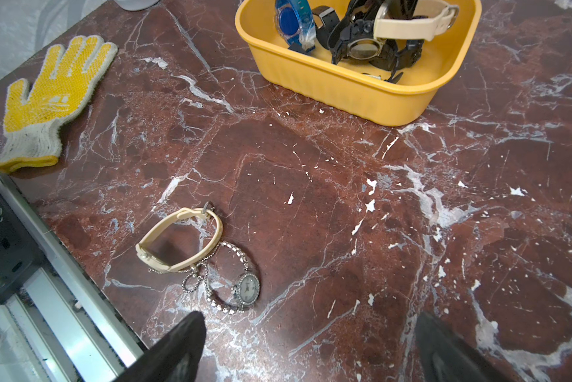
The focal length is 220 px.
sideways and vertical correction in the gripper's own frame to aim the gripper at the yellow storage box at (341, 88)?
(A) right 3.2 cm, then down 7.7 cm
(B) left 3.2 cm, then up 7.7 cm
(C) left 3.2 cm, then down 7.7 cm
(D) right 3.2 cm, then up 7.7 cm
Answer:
D
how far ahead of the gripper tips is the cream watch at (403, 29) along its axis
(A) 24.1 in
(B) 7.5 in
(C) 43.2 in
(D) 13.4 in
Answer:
B
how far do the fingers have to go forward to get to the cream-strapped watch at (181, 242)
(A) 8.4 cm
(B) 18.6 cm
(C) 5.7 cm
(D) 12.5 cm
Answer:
D
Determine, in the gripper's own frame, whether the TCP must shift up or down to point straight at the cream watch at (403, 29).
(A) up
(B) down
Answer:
A
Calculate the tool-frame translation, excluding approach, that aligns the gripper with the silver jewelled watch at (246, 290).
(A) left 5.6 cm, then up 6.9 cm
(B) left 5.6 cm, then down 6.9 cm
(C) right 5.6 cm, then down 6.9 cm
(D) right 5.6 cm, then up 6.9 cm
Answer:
B
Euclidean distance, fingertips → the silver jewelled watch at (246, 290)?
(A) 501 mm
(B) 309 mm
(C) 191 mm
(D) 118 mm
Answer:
D
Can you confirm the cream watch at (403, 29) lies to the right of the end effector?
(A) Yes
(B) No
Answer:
A
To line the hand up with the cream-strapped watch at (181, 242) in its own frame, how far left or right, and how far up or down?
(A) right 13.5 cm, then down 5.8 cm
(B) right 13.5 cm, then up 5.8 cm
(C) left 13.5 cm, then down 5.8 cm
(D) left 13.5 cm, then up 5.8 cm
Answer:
C
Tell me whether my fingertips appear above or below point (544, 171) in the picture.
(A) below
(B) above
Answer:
A
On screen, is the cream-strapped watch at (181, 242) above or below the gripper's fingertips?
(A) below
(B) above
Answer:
B
